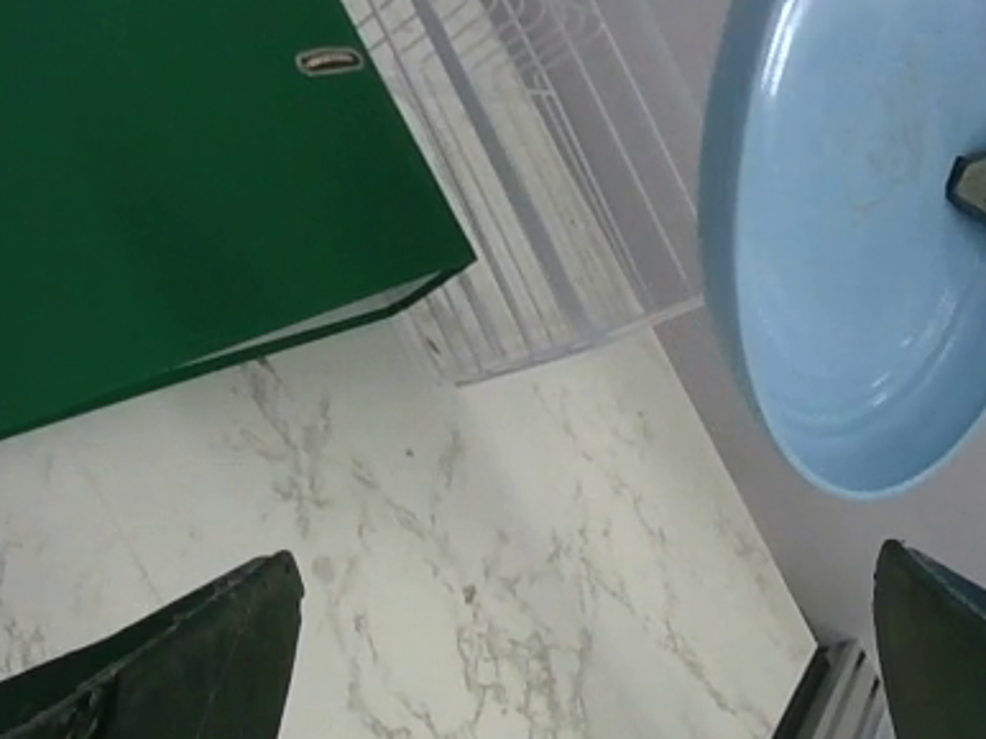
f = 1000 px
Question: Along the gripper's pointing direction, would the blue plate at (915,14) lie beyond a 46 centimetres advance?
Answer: Nope

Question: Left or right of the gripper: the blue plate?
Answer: Right

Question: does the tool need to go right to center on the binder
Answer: Nope

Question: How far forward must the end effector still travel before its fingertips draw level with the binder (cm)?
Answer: About 27 centimetres

